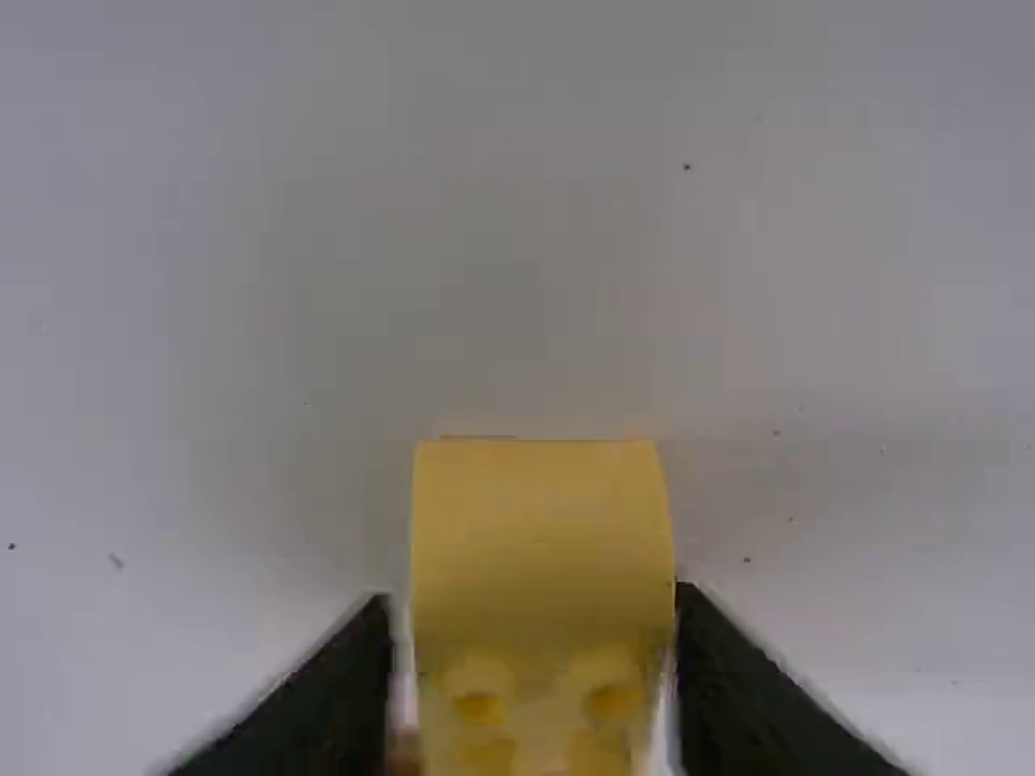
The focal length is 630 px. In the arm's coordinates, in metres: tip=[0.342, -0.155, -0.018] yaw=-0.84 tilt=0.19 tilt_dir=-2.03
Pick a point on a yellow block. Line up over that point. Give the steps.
Yellow block: at (544, 534)
Spot straight below the gripper: (534, 623)
Error right in the image ≈ 0.001 m
Error up in the image ≈ 0.025 m
Image right, in the arm's axes = (cos(yaw), sin(yaw)) = (cos(-0.84), sin(-0.84)) = (0.667, -0.745)
Image up, in the arm's axes = (-sin(yaw), cos(yaw)) = (0.745, 0.667)
Move = error right * image right + error up * image up = 0.001 * (0.667, -0.745) + 0.025 * (0.745, 0.667) = (0.019, 0.016) m
New position = tip + move = (0.342, -0.155) + (0.019, 0.016) = (0.361, -0.139) m
Length of the move = sqrt(0.019^2 + 0.016^2) = 0.025 m
Lined up already (within 0.02 m)? 0.025 >= 0.02, so no
